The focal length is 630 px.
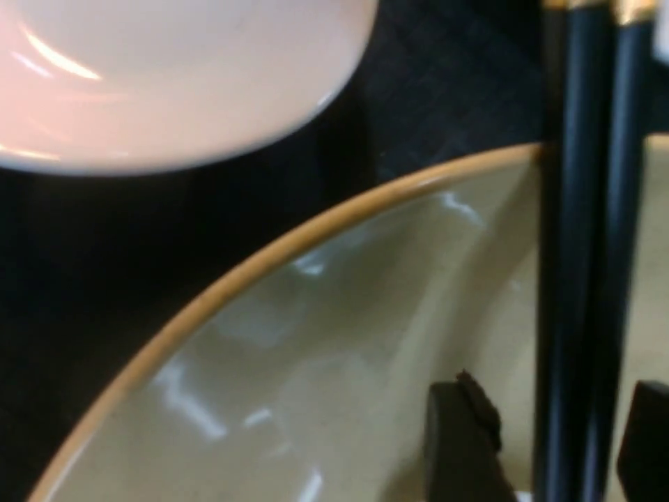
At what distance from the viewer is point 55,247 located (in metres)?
0.177

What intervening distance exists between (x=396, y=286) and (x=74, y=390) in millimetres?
98

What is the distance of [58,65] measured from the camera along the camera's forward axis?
17.3 cm

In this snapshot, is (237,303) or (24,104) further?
(24,104)

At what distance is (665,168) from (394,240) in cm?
5.2

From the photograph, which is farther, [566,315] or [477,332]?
[477,332]

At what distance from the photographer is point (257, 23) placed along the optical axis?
168 mm

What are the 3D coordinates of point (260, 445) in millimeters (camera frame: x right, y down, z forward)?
(-18, 48, 153)

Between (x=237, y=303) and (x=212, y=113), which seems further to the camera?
(x=212, y=113)

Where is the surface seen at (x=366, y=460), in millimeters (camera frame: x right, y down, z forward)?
(8, 55, 166)

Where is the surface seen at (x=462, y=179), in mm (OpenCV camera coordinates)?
(24, -14, 122)

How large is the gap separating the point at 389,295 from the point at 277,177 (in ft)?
0.186

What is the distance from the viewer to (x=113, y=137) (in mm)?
161

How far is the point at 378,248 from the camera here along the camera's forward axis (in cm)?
13.3

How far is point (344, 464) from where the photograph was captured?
16.4cm

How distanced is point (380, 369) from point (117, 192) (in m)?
0.089

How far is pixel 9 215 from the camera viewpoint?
17.6cm

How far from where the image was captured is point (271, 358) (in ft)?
0.469

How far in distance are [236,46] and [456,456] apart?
123mm

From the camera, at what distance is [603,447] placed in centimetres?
12.0

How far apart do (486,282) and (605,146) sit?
0.148ft
